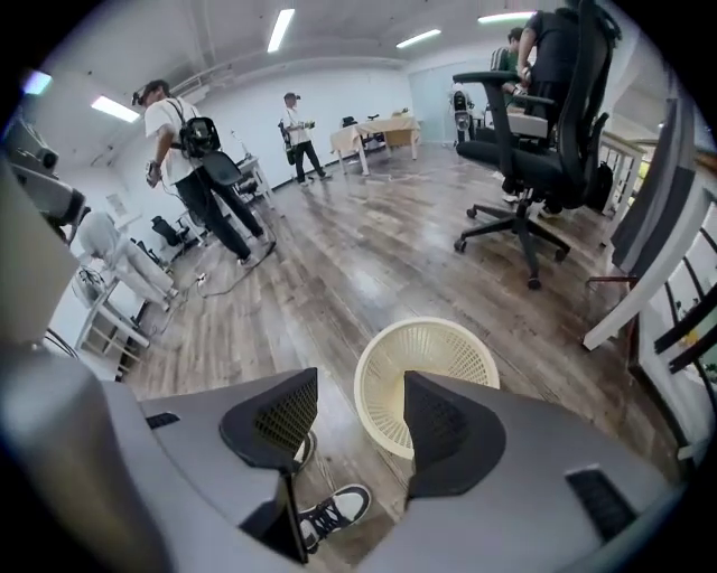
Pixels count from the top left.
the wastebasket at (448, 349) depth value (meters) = 0.346
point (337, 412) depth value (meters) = 0.483
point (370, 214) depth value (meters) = 1.340
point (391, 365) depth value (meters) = 0.372
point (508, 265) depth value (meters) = 0.673
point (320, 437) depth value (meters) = 0.437
